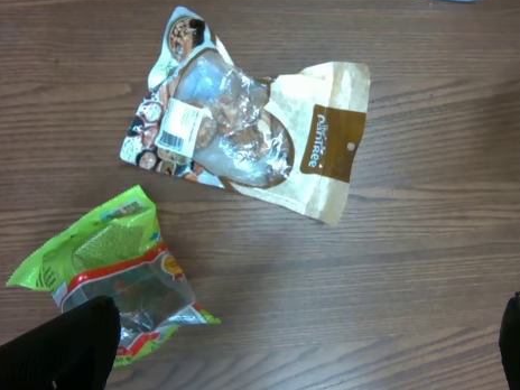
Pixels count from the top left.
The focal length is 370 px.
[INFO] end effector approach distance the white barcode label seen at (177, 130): 10.2 inches
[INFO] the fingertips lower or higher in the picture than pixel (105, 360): higher
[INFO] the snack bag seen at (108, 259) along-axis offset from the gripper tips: 7.0 inches
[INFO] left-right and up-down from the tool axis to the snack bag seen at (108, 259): left: 6.6 inches, then down: 4.6 inches
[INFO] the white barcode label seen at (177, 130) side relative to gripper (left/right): left
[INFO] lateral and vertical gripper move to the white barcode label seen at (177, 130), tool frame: left: 4.7 inches, then down: 1.1 inches
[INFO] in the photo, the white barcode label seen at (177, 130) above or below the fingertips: above
